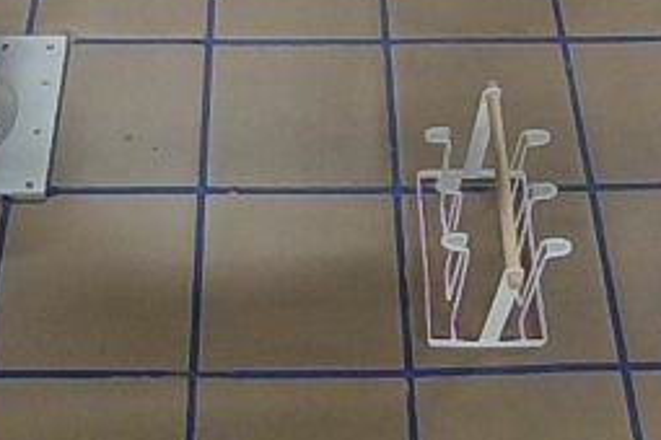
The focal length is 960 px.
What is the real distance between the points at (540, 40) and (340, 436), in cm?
62.2
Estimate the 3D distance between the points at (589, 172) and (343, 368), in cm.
40.6
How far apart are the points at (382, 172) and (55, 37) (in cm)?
48.2
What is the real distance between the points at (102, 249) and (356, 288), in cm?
30.7
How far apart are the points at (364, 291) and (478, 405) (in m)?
0.182
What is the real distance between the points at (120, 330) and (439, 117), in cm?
48.8
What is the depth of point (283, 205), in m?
1.170
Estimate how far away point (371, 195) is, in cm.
118.0
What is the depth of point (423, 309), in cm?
109.4
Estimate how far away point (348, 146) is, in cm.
121.7
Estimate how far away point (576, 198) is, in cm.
117.2
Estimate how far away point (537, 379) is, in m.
1.055
